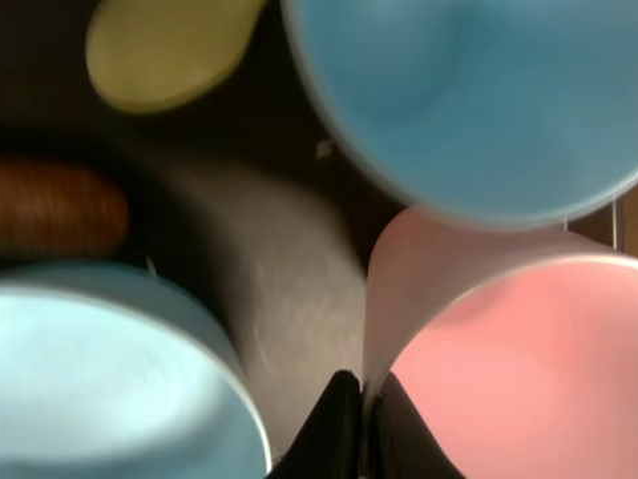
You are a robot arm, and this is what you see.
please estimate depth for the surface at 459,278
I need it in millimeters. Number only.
82
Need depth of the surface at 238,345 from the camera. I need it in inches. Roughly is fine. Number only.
7
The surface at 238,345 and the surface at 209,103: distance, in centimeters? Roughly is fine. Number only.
9
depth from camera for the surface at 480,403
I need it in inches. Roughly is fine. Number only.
5
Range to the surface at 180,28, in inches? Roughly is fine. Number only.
5
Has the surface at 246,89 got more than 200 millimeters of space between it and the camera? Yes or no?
No.
